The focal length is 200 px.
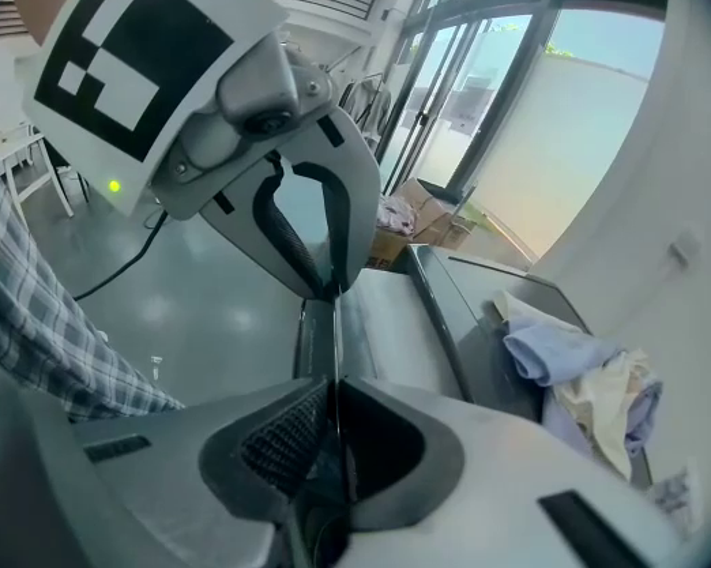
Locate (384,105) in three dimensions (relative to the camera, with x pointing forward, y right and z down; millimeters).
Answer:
(2342, 460, -2500)

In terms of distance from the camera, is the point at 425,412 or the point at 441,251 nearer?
the point at 425,412

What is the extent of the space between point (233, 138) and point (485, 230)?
163.0 cm

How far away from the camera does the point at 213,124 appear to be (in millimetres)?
59

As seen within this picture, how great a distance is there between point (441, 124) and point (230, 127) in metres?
2.385

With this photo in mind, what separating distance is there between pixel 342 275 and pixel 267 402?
9.4cm

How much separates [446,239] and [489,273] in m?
0.881

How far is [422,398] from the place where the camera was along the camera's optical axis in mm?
76

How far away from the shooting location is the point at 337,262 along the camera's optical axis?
0.139 meters

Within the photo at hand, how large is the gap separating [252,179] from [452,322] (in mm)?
177

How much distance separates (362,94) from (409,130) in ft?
2.842

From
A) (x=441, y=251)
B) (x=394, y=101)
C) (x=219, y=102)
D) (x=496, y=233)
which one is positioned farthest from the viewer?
(x=394, y=101)

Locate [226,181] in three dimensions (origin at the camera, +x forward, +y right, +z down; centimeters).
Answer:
(8.5, -6.4, -5.2)

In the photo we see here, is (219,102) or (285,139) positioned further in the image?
(285,139)

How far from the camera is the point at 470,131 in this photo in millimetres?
1361

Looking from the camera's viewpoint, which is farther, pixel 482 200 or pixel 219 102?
pixel 482 200

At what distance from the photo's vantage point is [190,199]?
83mm

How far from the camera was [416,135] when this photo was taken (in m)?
2.001

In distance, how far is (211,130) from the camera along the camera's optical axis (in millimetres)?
60

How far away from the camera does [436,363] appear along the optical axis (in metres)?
0.153

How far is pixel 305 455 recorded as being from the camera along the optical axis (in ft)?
0.257

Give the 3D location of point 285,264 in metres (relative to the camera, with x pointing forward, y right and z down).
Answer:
(0.129, -0.046, -0.012)

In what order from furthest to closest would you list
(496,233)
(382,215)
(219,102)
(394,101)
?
(394,101) > (496,233) > (382,215) > (219,102)
